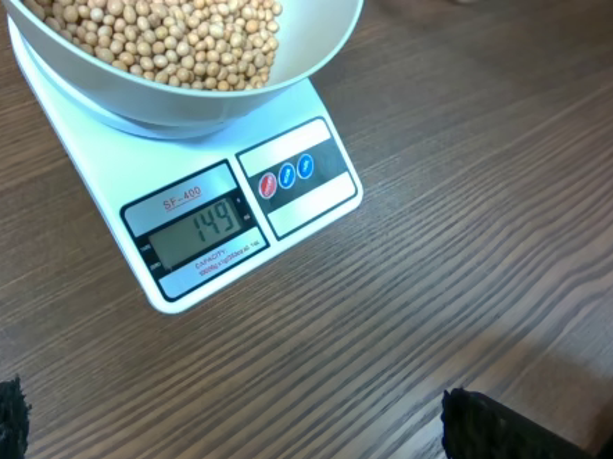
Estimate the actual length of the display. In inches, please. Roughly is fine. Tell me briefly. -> About 2 in.
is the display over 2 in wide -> No
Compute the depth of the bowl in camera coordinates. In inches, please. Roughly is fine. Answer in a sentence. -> It's roughly 9 in from the lens.
